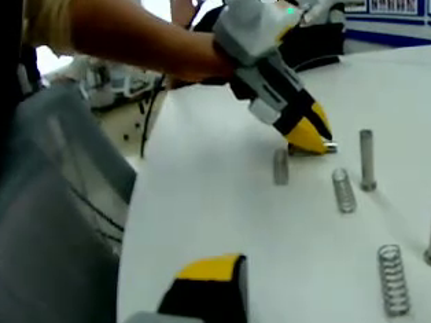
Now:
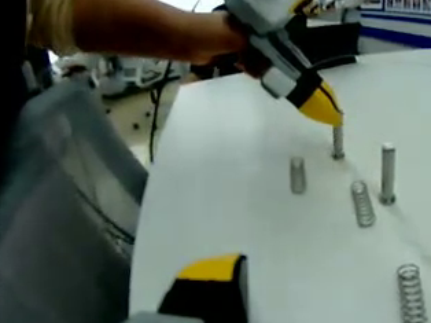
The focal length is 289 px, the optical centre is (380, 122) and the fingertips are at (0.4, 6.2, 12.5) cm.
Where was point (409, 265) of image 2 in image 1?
[390, 246]
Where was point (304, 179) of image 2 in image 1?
[287, 171]
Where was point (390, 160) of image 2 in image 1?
[369, 146]
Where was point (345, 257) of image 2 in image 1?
[327, 244]
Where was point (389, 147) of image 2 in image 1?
[366, 130]
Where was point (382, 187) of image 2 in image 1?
[362, 175]
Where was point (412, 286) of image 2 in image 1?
[393, 266]
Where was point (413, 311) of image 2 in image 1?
[395, 291]
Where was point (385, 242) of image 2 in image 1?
[366, 227]
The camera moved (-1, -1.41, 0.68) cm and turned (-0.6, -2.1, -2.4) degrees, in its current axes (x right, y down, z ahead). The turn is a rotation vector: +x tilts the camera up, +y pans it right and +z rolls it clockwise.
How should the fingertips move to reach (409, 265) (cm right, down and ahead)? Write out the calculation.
Same point in image 1: (390, 246)
Lens distortion: too large to triangulate
Depth by eye ≈ 18.3 cm
Right of the camera ≈ 2.0 cm
Down from the camera ≈ 10.0 cm
Offset = (right, down, depth) - fingertips = (2.0, 10.0, 18.3) - (0.4, 6.2, 12.5) = (1.6, 3.8, 5.8) cm
Between the fingers? no
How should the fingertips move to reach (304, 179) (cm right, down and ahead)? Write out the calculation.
Same point in image 1: (287, 171)
Lens distortion: small
With the camera's turn undone = (287, 171) rotated by (0.6, 2.1, 2.4) degrees = (297, 164)
Disparity in y = 164 - 179 = -15 px
Pixels from centre = 164 - 122 = 42 px
Depth = (focal length * move down - pixels from centre * move ahead) / disparity = (289 * (-1.41) - 42 * 0.68) / (-15) = (-407.49 - 28.56) / (-15) = -436.05 / (-15) = 29.1 cm
Right of the camera ≈ -8.0 cm
Down from the camera ≈ 6.0 cm
Offset = (right, down, depth) - fingertips = (-8.0, 6.0, 29.1) - (0.4, 6.2, 12.5) = (-8.4, -0.2, 16.6) cm
Between the fingers? no
